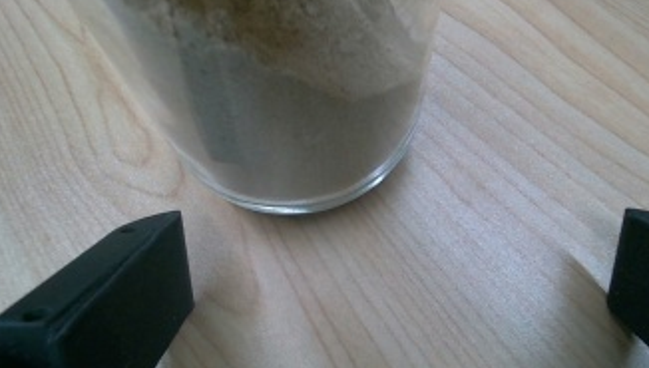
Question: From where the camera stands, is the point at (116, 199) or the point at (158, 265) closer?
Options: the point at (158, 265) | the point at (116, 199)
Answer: the point at (158, 265)

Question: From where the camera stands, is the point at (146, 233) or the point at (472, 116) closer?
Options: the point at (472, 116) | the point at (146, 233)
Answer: the point at (146, 233)

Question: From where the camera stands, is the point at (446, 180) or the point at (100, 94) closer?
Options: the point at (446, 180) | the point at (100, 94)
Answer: the point at (446, 180)

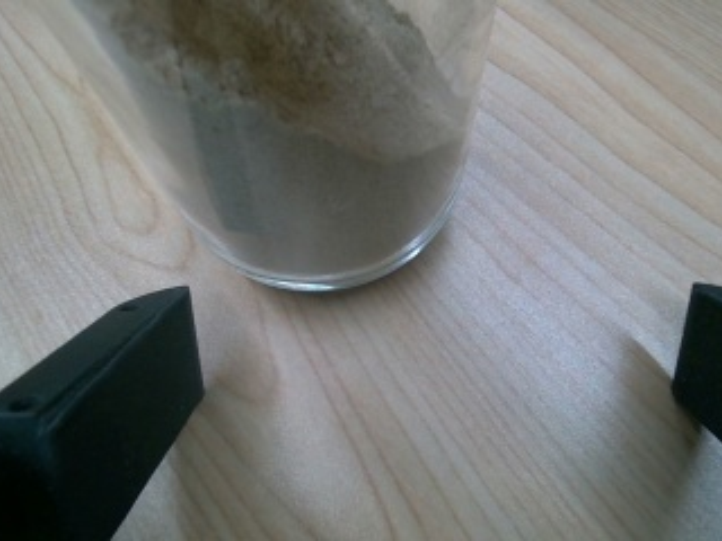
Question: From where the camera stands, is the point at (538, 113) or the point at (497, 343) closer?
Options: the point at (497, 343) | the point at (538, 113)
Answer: the point at (497, 343)

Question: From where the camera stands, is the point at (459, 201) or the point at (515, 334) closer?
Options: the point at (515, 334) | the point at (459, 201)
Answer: the point at (515, 334)

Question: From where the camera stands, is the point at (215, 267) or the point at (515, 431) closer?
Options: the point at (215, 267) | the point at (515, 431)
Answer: the point at (515, 431)

